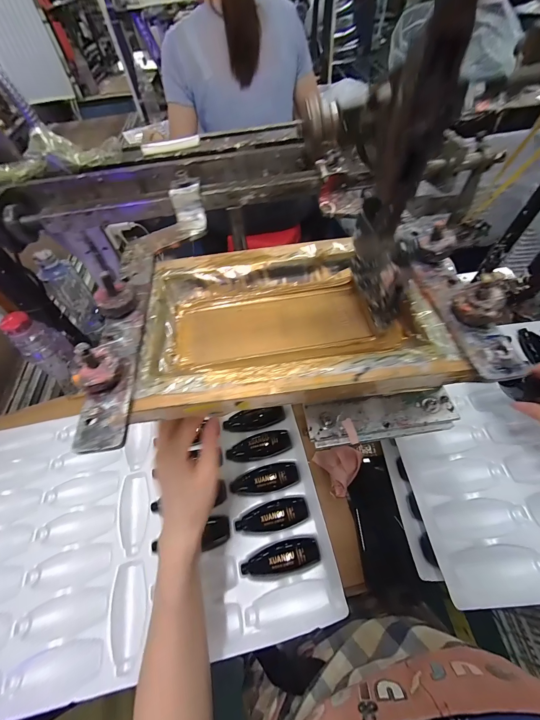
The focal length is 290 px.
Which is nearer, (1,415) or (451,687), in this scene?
(451,687)

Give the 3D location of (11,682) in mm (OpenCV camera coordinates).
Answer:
(-304, 381, 340)

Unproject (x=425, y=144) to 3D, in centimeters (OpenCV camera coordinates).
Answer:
(8.4, -11.6, 15.5)

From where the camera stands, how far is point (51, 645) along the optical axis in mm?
349

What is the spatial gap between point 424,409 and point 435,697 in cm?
20.5

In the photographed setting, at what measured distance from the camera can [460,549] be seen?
342 millimetres

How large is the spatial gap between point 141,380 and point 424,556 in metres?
0.41

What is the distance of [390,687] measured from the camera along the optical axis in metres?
0.22

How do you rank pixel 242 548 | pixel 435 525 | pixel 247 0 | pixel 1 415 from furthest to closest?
pixel 247 0
pixel 1 415
pixel 242 548
pixel 435 525

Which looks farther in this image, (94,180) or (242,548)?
(242,548)

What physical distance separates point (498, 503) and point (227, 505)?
35.7cm

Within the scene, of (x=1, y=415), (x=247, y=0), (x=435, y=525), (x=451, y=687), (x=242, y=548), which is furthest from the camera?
(x=247, y=0)

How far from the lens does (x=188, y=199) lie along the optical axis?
0.30 meters

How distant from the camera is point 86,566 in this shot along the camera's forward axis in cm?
39.6

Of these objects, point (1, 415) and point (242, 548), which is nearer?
point (242, 548)

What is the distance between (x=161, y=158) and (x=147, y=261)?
14.1cm

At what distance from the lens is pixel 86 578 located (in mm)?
389

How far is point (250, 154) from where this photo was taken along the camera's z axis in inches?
12.75

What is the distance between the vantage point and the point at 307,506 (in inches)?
16.43

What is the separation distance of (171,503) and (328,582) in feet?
0.80

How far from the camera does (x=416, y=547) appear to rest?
372 mm

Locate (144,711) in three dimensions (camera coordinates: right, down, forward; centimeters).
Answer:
(-11.1, 31.2, 25.6)

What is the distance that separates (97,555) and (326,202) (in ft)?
1.79
